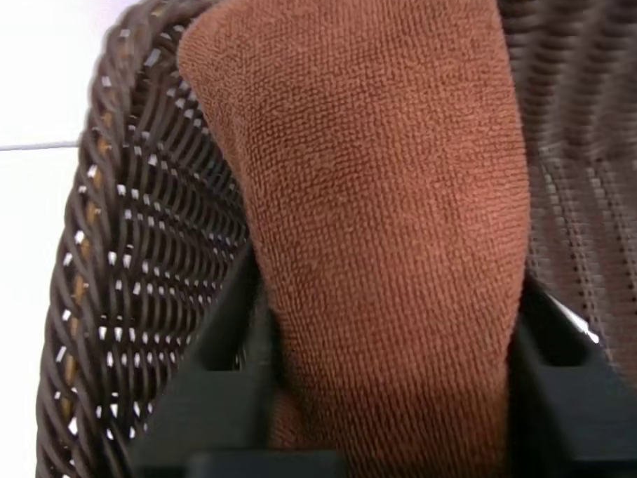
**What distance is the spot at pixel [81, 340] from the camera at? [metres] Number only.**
0.133

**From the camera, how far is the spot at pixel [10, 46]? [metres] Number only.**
0.210

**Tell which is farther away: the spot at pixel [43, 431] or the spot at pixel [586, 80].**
spot at pixel [586, 80]

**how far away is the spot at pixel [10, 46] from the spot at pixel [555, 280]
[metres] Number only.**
0.273

